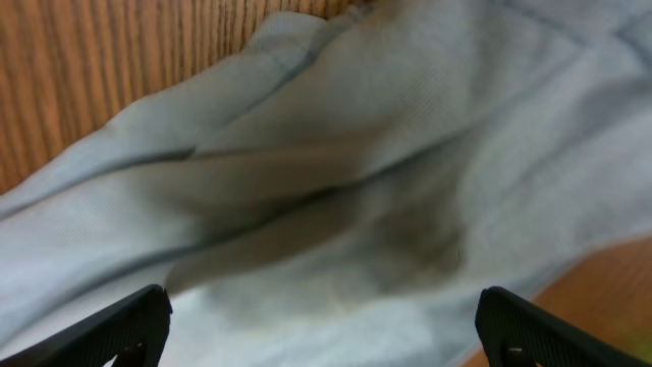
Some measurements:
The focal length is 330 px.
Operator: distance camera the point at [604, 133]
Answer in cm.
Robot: 9.2
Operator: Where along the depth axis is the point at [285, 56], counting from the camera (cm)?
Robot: 9.0
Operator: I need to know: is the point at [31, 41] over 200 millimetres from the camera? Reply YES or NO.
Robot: NO.
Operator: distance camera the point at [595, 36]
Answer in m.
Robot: 0.081
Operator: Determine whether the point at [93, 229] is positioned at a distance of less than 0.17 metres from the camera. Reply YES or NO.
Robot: YES.
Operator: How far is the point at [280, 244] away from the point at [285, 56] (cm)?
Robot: 6.5
